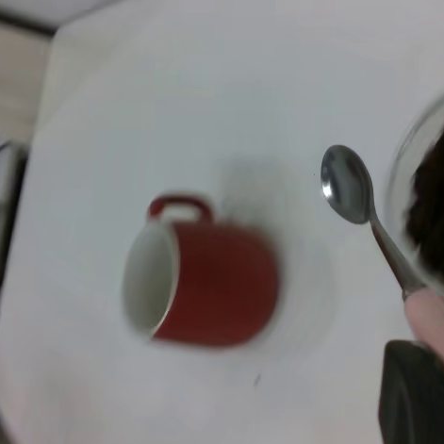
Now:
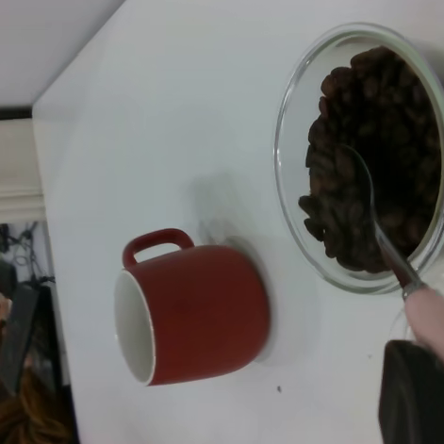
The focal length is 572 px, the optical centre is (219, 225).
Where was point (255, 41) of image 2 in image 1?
[356, 49]
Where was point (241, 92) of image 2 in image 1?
[321, 92]
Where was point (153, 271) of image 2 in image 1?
[191, 233]
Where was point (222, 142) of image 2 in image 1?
[279, 132]
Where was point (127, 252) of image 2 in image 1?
[158, 203]
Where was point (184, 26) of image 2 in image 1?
[275, 11]
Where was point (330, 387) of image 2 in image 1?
[321, 390]
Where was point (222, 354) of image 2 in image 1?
[225, 330]
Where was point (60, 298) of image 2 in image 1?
[18, 228]
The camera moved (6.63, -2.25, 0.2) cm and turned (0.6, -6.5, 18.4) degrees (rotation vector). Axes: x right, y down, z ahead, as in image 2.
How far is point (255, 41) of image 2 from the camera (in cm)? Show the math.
Same point in image 1: (356, 49)
Lens distortion: small
Corrected for the turn = (356, 49) rotated by (-0.6, 6.5, -18.4) degrees = (361, 5)
Disparity in x = 361 − 255 = 106 px
Pixels from centre = 361 − 219 = 142 px
Depth = (focal length × move right − pixels from centre × move ahead) ÷ disparity = (572 × 6.63 − 142 × 0.2) ÷ 106 = (3792.36 − 28.4) ÷ 106 = 3763.96 ÷ 106 = 35.5 cm
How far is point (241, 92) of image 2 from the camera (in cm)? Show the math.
Same point in image 1: (321, 92)
Lens distortion: small
Corrected for the turn = (321, 92) rotated by (-0.6, 6.5, -18.4) degrees = (340, 59)
Disparity in x = 340 − 241 = 99 px
Pixels from centre = 340 − 219 = 121 px
Depth = (focal length × move right − pixels from centre × move ahead) ÷ disparity = (572 × 6.63 − 121 × 0.2) ÷ 99 = (3792.36 − 24.2) ÷ 99 = 3768.16 ÷ 99 = 38.1 cm
